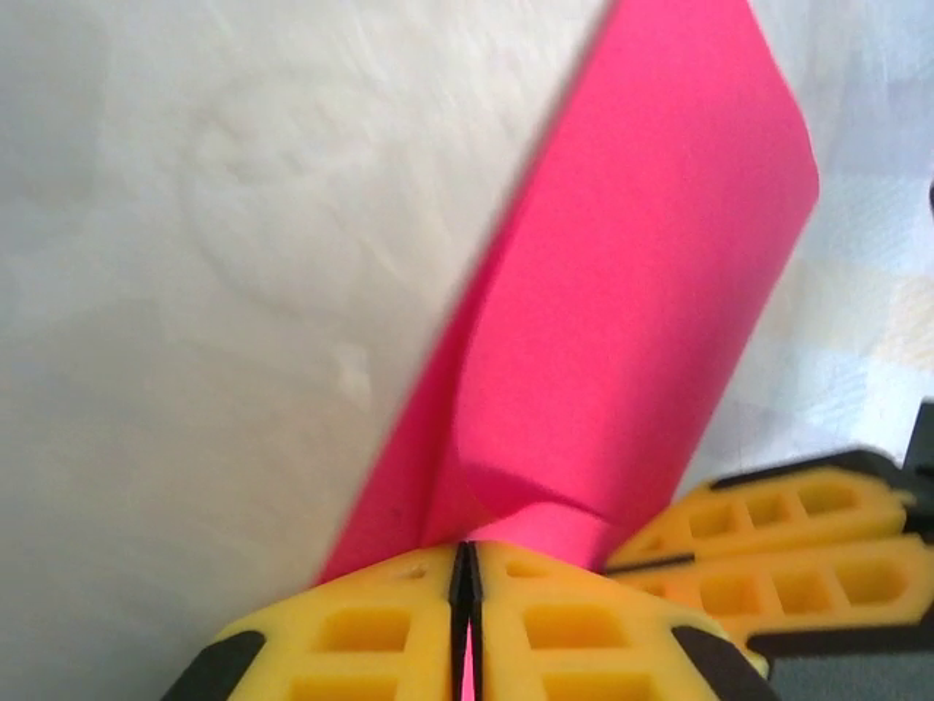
What planar move lines the claw up with the pink paper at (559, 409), no forward motion, in inches? Leave out the unit. Positive means right and down. +0.7, -0.7
After a 2 inches push forward along its pointing axis, is the end effector still shy of the pink paper? True or false? False.
